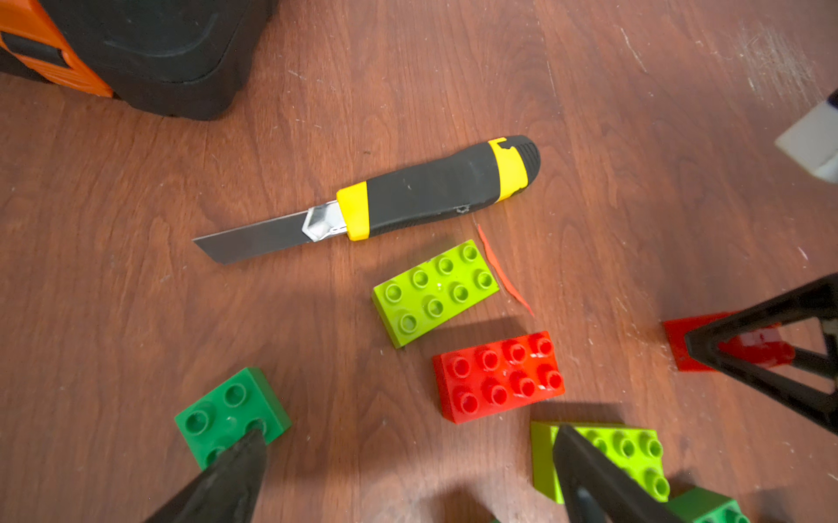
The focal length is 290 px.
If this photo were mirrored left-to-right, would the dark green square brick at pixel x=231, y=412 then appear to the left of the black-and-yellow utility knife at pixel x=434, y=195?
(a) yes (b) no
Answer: (b)
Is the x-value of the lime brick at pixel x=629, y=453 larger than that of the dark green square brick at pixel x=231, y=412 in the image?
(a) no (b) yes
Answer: (b)
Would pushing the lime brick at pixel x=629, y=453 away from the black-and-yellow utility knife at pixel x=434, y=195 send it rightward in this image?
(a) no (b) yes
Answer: (b)
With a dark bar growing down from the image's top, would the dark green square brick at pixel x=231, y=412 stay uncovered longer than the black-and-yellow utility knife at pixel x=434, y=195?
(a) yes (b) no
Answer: (a)
